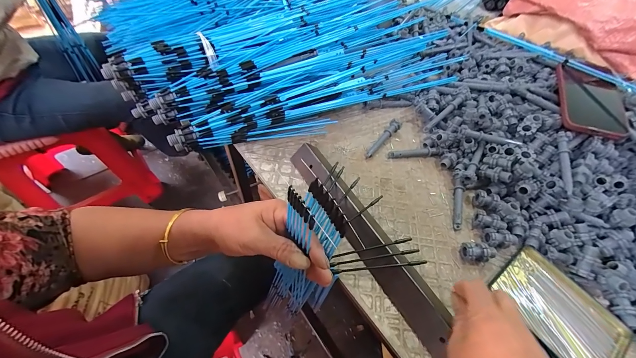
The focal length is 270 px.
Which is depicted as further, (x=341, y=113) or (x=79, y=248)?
(x=341, y=113)

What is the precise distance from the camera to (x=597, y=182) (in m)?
0.377

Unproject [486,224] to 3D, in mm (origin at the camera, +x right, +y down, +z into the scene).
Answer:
(225, 60, 357)

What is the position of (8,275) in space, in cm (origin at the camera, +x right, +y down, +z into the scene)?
(-25.1, 7.9, 21.8)

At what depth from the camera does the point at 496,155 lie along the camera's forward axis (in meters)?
0.396

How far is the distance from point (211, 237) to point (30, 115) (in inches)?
33.62

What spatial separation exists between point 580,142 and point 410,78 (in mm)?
287

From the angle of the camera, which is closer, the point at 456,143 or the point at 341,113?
the point at 456,143

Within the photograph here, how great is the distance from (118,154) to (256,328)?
84.2cm

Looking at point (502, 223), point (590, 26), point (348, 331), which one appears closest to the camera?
point (502, 223)

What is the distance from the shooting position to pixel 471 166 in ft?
1.290

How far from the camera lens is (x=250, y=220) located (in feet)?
0.849

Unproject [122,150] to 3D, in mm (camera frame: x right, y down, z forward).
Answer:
(-790, -115, 1082)

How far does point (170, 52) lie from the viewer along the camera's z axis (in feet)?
1.332

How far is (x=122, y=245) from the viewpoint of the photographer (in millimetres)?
290

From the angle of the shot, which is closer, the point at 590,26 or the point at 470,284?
the point at 470,284

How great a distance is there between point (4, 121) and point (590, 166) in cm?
129.1

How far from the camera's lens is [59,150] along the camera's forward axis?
1.300 m

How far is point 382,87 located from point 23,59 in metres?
1.033

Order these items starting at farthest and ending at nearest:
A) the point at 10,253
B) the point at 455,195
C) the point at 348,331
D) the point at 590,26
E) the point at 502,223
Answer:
1. the point at 348,331
2. the point at 590,26
3. the point at 455,195
4. the point at 502,223
5. the point at 10,253

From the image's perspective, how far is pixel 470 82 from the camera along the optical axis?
0.490 metres

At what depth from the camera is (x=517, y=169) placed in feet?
1.232

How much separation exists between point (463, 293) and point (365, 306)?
102 mm
